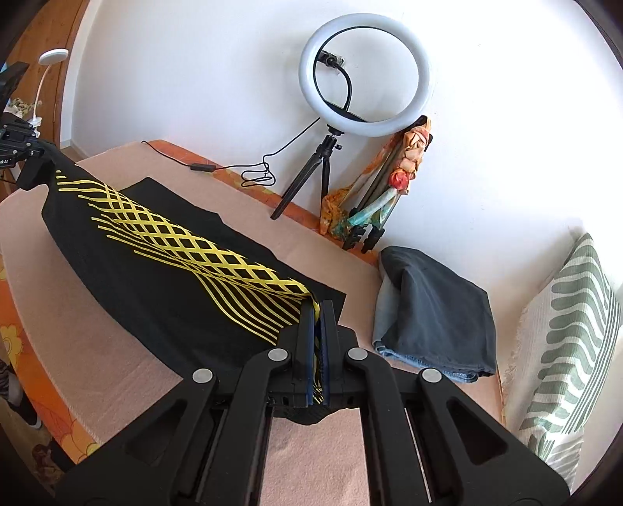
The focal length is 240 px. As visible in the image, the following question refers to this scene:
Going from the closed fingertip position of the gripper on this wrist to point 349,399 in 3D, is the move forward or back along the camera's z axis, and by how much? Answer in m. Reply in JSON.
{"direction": "back", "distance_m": 0.064}

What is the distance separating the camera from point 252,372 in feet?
0.217

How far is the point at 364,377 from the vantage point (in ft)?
0.220

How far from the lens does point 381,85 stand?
15.83 inches

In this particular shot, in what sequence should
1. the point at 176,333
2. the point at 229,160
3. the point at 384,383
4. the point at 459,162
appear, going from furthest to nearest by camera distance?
the point at 229,160 > the point at 459,162 > the point at 176,333 > the point at 384,383

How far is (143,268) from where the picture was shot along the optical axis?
10.50 inches

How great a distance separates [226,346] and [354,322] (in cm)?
20.5

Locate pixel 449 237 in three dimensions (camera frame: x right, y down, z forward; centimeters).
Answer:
(32.8, -2.2, 50.8)

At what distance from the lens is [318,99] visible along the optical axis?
39.8 centimetres

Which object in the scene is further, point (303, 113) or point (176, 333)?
point (303, 113)

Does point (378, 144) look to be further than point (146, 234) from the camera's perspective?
Yes

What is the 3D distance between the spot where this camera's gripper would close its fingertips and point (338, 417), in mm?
199

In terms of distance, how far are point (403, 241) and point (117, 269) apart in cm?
57.2

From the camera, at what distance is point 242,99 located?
0.507 metres

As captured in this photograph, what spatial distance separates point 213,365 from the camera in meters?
0.219

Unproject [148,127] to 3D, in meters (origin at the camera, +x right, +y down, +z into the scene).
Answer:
(-0.579, -0.424, 0.628)

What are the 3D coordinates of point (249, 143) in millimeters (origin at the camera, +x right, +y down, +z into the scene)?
(-162, -265, 561)

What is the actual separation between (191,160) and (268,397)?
2.218 ft

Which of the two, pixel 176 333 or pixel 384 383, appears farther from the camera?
pixel 176 333

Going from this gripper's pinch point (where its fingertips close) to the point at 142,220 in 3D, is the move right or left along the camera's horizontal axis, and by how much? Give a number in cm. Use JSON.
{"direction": "left", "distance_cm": 10.4}

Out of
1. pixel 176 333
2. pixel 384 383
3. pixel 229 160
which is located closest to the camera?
pixel 384 383

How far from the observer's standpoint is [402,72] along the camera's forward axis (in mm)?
372

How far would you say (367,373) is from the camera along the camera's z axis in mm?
66

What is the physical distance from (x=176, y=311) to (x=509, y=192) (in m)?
0.670

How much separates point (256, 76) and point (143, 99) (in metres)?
0.494

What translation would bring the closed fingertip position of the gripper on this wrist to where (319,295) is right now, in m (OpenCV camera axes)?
(0.010, 0.037, 0.233)

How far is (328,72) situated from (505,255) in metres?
0.606
